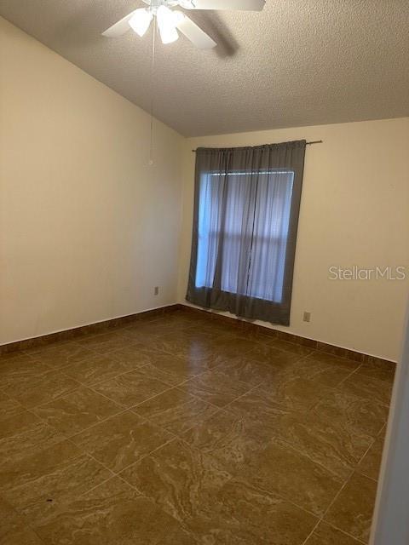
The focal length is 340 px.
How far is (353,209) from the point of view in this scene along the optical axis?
3.44m

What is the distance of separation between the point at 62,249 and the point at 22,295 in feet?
1.92

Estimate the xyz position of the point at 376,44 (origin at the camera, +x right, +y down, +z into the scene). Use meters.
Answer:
(1.16, -1.54, 2.29)

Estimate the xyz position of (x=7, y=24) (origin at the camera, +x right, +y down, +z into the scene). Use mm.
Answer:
(-1605, -2020, 2770)

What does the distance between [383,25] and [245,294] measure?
283cm

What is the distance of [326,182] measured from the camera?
358 cm

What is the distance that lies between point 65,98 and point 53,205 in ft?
3.37

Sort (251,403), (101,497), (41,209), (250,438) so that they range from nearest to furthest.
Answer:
(101,497), (250,438), (251,403), (41,209)

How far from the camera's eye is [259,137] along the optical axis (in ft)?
13.2

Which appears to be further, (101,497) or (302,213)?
(302,213)

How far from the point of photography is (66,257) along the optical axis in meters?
3.50

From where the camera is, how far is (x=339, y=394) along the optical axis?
2.82 m

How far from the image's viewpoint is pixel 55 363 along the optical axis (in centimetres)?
303

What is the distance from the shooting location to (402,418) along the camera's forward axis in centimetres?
46

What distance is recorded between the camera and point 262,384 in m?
2.91

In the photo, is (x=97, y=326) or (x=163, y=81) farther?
(x=97, y=326)

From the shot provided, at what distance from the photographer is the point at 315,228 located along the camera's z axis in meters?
3.68

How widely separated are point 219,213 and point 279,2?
241 centimetres

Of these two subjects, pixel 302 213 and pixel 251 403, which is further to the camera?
pixel 302 213

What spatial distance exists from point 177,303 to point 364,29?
3.72 metres

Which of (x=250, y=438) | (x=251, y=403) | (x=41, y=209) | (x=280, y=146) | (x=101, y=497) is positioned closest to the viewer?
(x=101, y=497)

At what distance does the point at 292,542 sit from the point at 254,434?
745 millimetres

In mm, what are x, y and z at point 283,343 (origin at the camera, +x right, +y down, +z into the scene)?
(908, 820, 3922)
